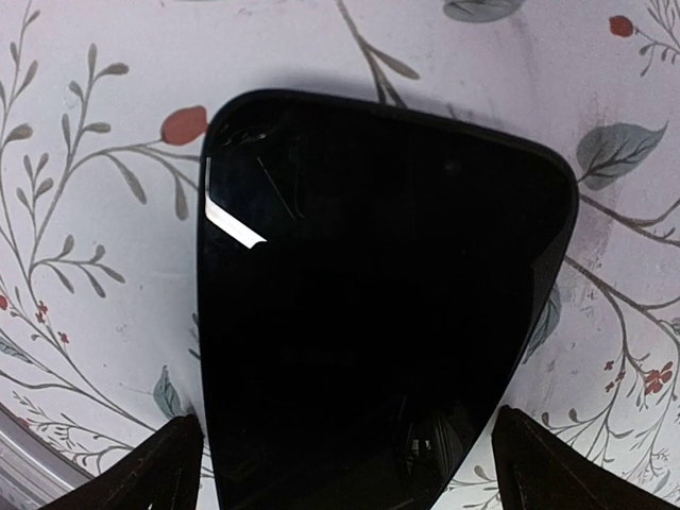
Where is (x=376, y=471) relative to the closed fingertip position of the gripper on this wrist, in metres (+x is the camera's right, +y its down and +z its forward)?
(0.009, 0.013, 0.001)

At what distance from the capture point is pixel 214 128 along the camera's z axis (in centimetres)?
6.3

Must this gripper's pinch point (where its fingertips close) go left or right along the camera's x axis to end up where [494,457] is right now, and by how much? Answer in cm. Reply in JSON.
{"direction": "right", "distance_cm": 4.6}

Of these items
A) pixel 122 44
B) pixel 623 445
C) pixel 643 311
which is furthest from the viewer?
pixel 623 445

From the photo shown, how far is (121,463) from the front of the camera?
0.206 ft

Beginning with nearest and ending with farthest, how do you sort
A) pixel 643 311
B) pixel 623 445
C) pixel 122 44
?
pixel 122 44
pixel 643 311
pixel 623 445

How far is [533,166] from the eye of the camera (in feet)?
0.21

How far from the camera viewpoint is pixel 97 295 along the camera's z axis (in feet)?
0.26

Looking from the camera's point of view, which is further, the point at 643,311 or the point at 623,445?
the point at 623,445

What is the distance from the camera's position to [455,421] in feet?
0.29

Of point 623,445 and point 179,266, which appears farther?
point 623,445

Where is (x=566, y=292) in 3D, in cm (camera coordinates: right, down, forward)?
(5.6, 1.0, 7.7)

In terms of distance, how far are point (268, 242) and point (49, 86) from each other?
0.07 meters

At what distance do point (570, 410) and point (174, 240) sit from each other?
0.12m

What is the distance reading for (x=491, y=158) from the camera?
2.53 inches

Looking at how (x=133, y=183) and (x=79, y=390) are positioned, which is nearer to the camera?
(x=133, y=183)

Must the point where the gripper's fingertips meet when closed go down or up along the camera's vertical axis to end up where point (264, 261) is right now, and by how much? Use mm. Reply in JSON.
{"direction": "up", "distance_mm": 51}

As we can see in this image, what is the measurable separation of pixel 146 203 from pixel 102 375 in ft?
0.20

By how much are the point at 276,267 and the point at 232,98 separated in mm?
35

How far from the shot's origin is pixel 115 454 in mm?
105

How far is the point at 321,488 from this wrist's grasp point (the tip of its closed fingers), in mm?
24

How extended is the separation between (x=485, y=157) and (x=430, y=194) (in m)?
0.01

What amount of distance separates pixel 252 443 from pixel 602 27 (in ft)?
0.46

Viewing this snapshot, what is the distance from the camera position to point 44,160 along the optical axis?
0.221ft

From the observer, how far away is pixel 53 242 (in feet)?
0.25

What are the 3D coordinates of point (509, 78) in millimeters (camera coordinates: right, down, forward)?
(33, -35, 61)

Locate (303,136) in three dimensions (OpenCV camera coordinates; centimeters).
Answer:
(-0.7, -2.1, 6.3)
